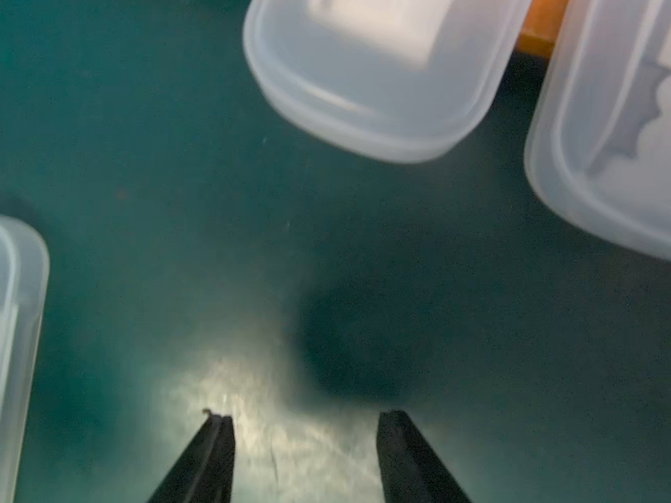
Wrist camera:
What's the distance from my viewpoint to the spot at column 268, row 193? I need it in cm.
13.8cm
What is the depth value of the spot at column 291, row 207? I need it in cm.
13.8cm
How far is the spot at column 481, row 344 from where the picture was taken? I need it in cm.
13.8cm
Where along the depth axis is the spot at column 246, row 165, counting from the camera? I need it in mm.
139mm
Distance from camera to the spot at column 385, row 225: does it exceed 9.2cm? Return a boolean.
true
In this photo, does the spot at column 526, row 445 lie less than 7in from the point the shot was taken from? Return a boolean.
true
